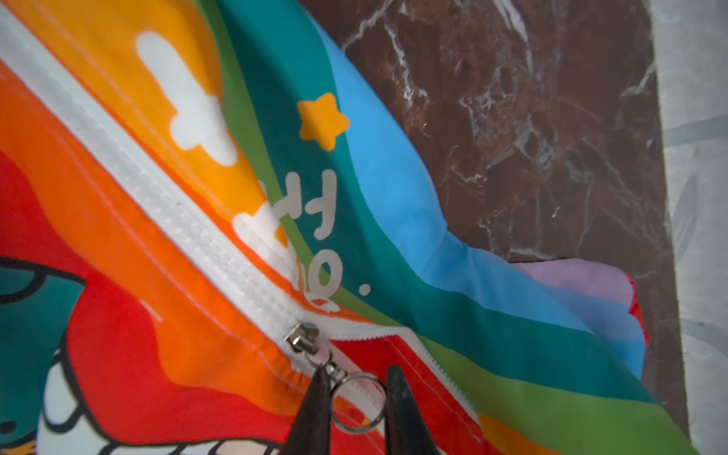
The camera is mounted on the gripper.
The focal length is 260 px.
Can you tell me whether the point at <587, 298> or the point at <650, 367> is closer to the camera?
Comparing the point at <587, 298> and the point at <650, 367>, the smaller distance from the camera belongs to the point at <587, 298>.
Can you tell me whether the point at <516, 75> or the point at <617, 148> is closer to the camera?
Comparing the point at <516, 75> and the point at <617, 148>, the smaller distance from the camera belongs to the point at <516, 75>.
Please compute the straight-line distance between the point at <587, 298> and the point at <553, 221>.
From the point at <587, 298> to the point at <553, 221> it is 6.3 cm.
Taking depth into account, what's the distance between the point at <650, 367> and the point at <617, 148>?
Taking depth into account, the point at <650, 367> and the point at <617, 148> are 21.3 cm apart.
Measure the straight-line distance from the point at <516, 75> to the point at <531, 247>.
The distance separating the point at <516, 75> and the point at <531, 247> is roughly 13.5 cm.
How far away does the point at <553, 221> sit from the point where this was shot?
The camera's distance to the point at <553, 221> comes out to 22.5 cm.
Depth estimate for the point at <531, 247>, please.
The camera sees the point at <531, 247> at a depth of 21.9 cm.
